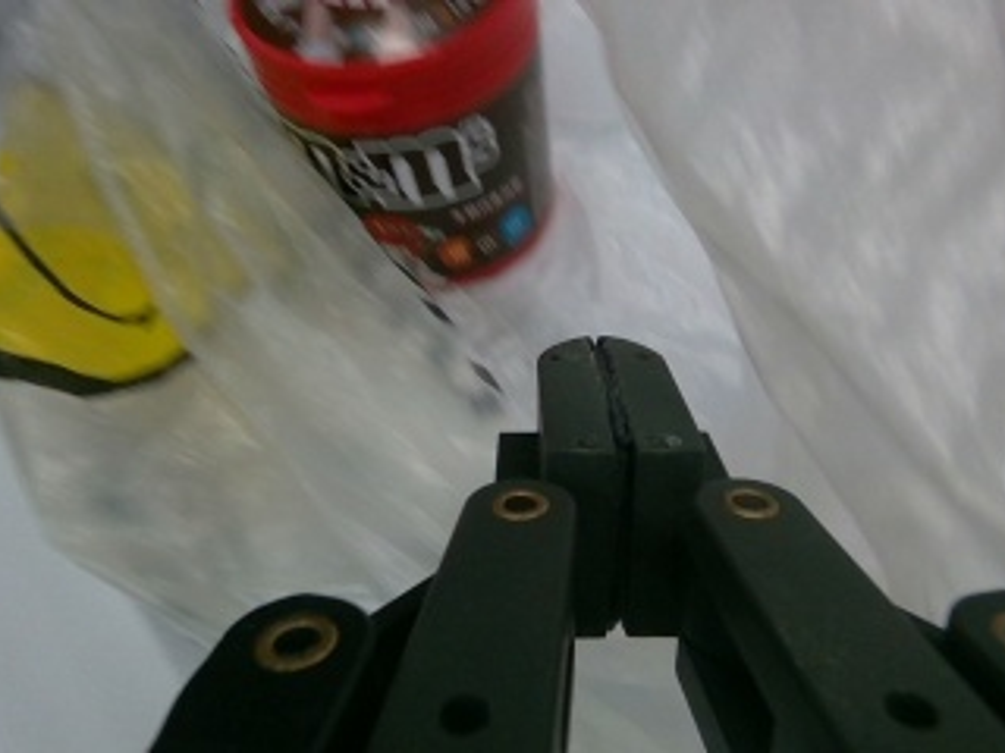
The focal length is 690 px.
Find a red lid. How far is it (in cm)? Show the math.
Position in the image: (369, 98)
Edges: (255, 67), (526, 67)
Apparent size = 526 - 255 = 271 px
Actual size ≈ 5.5 cm
Depth = focal length * actual size / apparent size = 690 * 5.5 / 271 = 14.0 cm
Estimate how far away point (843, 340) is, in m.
0.17
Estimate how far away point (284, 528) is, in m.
0.17
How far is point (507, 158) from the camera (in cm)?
16.0
